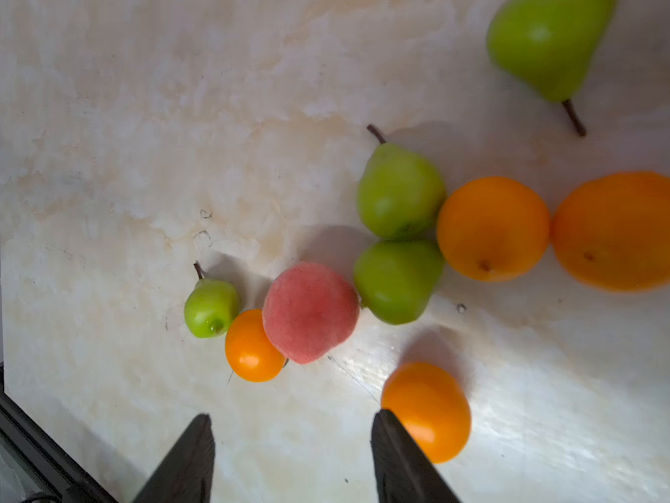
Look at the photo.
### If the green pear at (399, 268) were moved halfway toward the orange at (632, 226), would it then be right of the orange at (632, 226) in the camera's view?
no

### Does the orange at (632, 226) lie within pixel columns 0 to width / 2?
no

